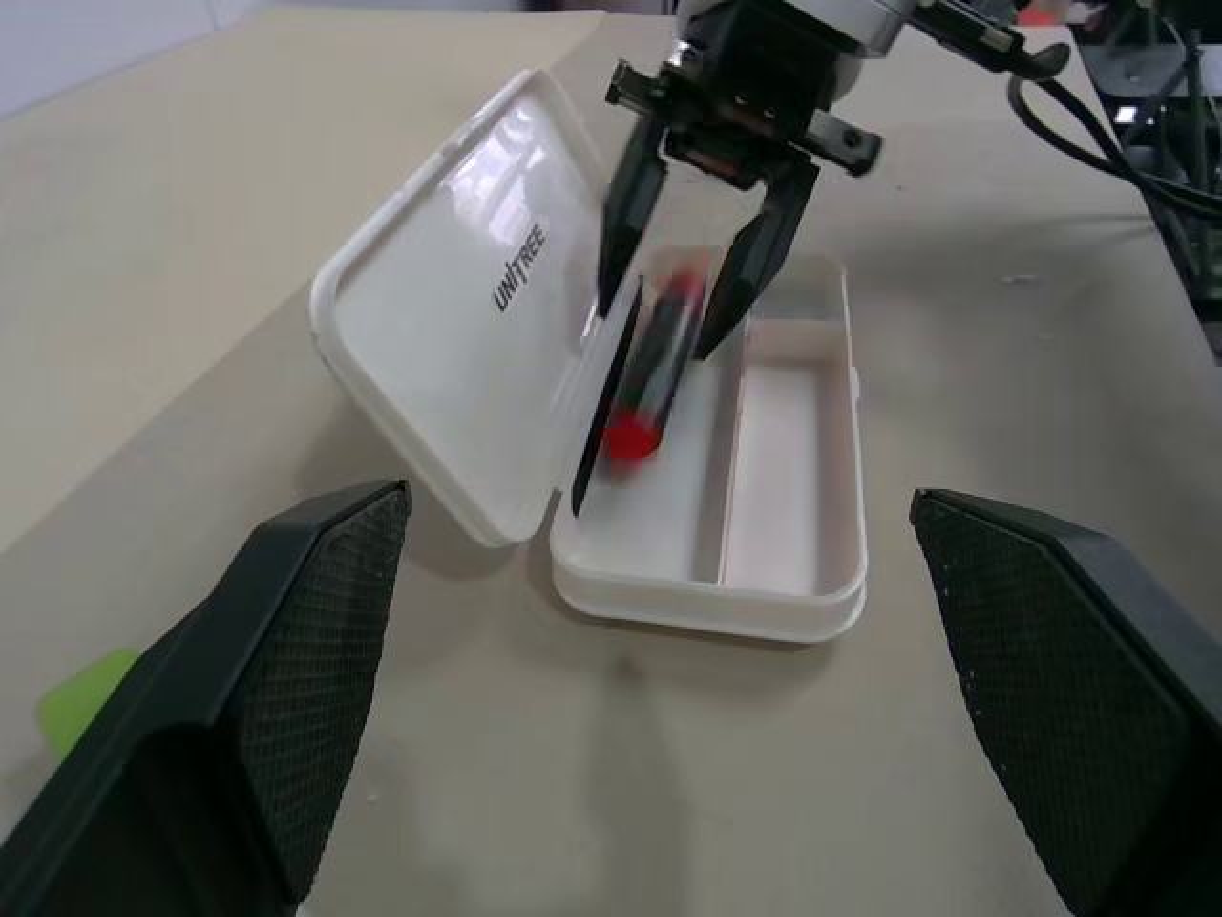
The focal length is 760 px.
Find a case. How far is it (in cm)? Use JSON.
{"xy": [455, 319], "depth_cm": 20.9}
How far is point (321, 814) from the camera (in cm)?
7.2
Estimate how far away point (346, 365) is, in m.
0.165
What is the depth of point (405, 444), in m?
0.179
